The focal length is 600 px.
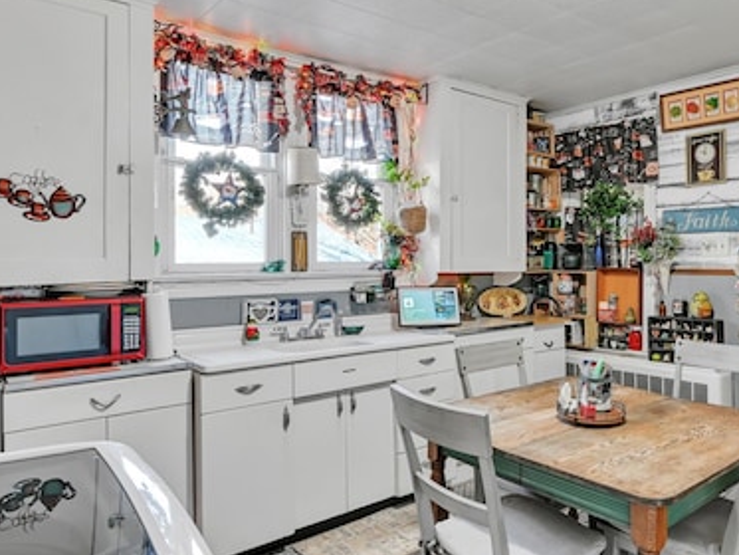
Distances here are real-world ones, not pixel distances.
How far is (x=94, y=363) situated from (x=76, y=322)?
0.18 metres

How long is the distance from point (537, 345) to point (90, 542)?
346 cm

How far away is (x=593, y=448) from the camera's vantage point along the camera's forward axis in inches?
73.5

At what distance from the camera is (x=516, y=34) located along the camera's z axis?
3.02m

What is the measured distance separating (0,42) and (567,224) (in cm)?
358

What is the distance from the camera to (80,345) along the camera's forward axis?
2.70 metres

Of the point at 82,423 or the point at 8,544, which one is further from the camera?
the point at 82,423

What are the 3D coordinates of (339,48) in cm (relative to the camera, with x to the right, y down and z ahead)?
(-15, -130, 339)

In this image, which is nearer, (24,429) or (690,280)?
(24,429)

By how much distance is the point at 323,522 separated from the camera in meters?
3.12

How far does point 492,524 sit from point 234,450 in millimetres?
1519

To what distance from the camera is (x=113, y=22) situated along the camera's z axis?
2.76m

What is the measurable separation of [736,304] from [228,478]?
295 centimetres

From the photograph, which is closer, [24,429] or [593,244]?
[24,429]

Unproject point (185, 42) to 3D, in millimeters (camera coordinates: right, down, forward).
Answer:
(-901, -1191, 3159)

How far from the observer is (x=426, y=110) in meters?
3.95

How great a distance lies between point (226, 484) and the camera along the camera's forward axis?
111 inches

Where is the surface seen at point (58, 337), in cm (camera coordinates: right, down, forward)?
(-120, 23, 266)

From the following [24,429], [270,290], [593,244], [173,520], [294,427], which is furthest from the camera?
[593,244]

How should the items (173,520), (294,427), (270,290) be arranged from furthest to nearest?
1. (270,290)
2. (294,427)
3. (173,520)

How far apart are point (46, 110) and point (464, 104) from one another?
236 cm

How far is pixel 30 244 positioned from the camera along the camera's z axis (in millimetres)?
2670

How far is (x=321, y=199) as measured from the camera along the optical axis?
12.5ft
